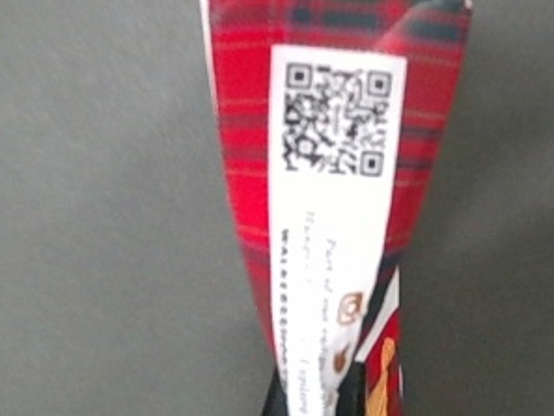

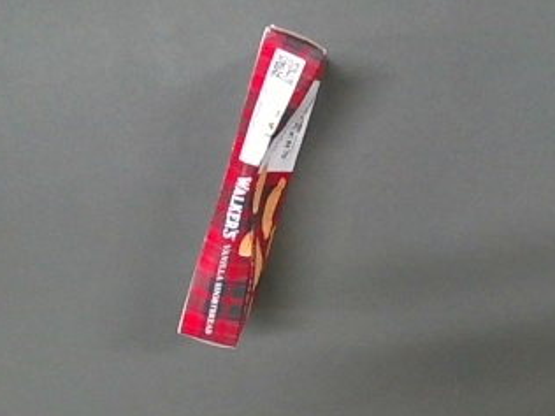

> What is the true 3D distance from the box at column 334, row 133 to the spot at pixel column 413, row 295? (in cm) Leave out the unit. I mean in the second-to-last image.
13.8
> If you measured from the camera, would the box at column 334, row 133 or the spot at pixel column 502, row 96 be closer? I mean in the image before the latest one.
box at column 334, row 133
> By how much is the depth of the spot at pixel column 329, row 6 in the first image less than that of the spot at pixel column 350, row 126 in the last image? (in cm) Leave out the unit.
43.1
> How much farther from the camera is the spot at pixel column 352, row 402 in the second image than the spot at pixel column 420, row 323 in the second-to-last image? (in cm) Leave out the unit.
33.4
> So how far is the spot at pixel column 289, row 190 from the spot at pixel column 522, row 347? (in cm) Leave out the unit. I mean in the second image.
23.5
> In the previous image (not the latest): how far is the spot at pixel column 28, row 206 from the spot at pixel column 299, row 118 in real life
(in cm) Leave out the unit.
15.9
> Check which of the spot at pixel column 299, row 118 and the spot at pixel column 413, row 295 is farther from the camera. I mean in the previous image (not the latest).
spot at pixel column 413, row 295
